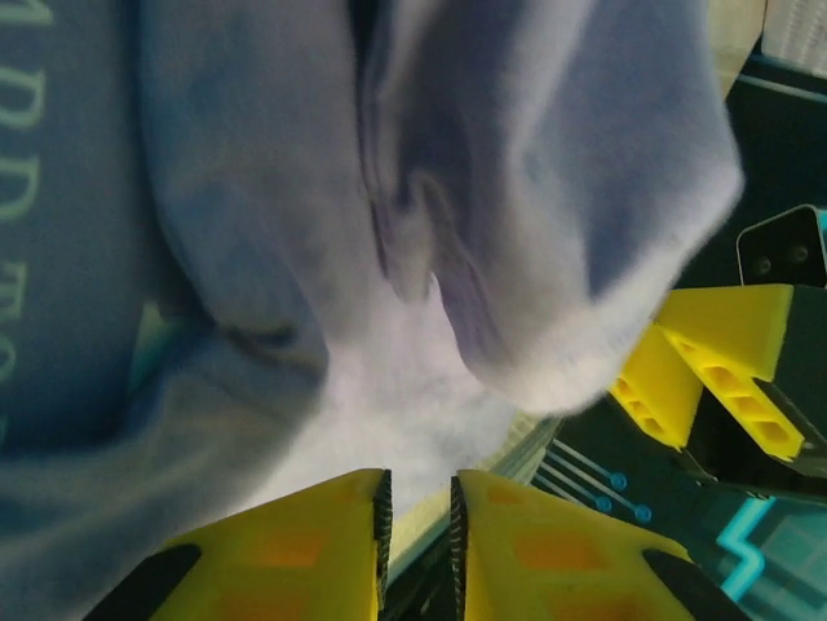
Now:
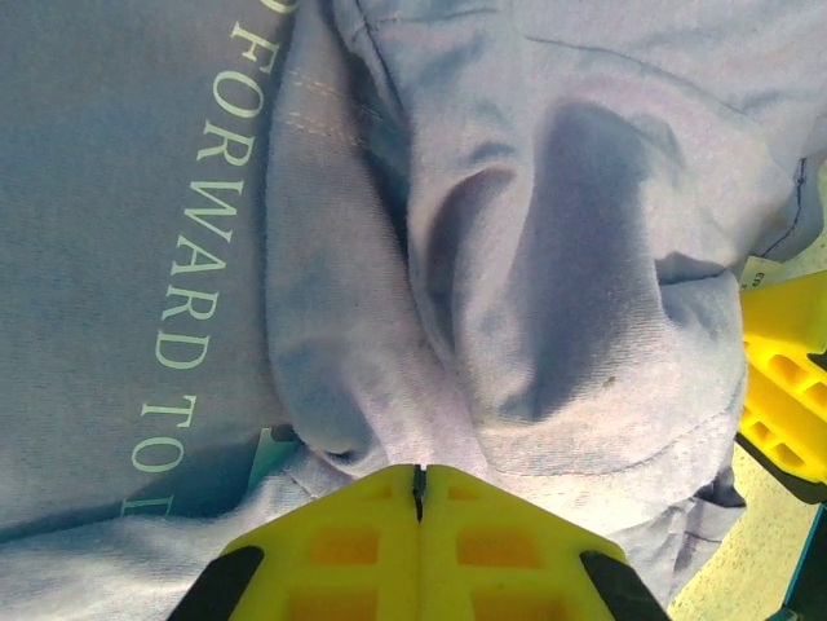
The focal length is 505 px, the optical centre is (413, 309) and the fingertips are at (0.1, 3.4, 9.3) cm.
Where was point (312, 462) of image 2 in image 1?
[229, 349]
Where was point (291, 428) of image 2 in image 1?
[197, 303]
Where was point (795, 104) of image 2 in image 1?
out of view
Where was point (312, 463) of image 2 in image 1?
[229, 351]
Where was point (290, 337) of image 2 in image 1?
[192, 165]
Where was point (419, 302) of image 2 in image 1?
[369, 122]
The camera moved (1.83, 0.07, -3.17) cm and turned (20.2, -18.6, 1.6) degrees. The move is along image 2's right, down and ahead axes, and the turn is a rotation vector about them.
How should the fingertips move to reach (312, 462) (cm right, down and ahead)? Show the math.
In image 1: (229, 349)
Lens distortion: small
With the camera's turn undone = (229, 349) rotated by (-20.2, 18.6, -1.6) degrees = (397, 537)
Parallax in x = 397 - 312 = 85 px
Pixels from centre = 397 - 413 = -16 px
Depth = (focal length × move right - pixels from centre × move ahead) / parallax = (505 × 1.83 - (-16) × (-3.17)) / 85 = (924.15 - 50.72) / 85 = 873.43 / 85 = 10.3 cm
Right of the camera = (x - centre x) × depth / focal length = (312 - 413) × 10.3 / 505 = -2.1 cm
Down from the camera = (y - centre y) × depth / focal length = (462 - 309) × 10.3 / 505 = 3.1 cm
From the fingertips = (right, down, depth) - fingertips = (-2.1, 3.1, 10.3) - (0.1, 3.4, 9.3) = (-2.2, -0.3, 1.0) cm
Between the fingers? maybe
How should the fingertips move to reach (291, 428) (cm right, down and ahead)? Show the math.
In image 1: (197, 303)
Lens distortion: small
With the camera's turn undone = (197, 303) rotated by (-20.2, 18.6, -1.6) degrees = (370, 486)
Parallax in x = 370 - 291 = 79 px
Pixels from centre = 370 - 413 = -43 px
Depth = (focal length × move right - pixels from centre × move ahead) / parallax = (505 × 1.83 - (-43) × (-3.17)) / 79 = (924.15 - 136.31) / 79 = 787.84 / 79 = 10.0 cm
Right of the camera = (x - centre x) × depth / focal length = (291 - 413) × 10.0 / 505 = -2.4 cm
Down from the camera = (y - centre y) × depth / focal length = (428 - 309) × 10.0 / 505 = 2.4 cm
From the fingertips = (right, down, depth) - fingertips = (-2.4, 2.4, 10.0) - (0.1, 3.4, 9.3) = (-2.5, -1.0, 0.7) cm
Between the fingers? maybe
